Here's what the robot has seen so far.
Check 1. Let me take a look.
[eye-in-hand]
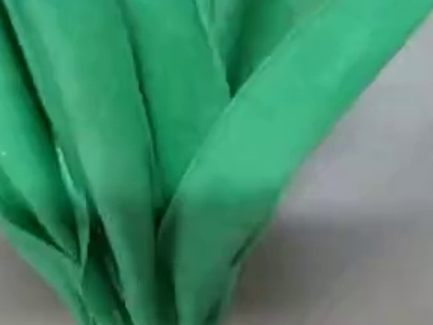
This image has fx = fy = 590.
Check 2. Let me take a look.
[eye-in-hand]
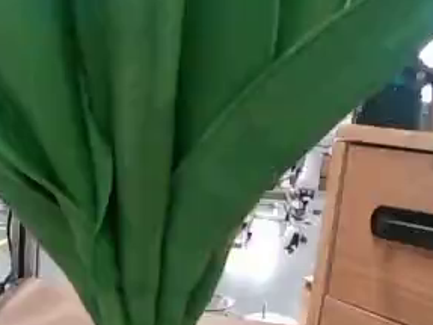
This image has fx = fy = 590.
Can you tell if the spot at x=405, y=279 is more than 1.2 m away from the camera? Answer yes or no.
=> No
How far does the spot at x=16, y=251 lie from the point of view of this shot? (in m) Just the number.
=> 0.96
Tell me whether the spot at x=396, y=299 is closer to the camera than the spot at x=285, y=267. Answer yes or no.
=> Yes
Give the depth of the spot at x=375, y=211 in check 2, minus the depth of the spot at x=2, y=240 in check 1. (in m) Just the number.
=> 0.35
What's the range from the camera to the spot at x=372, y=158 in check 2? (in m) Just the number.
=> 0.54
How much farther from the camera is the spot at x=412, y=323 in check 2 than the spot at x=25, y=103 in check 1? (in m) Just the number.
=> 0.38
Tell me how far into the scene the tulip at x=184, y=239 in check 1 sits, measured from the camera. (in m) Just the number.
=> 0.13
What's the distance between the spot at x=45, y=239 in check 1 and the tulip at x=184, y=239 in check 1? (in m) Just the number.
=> 0.03
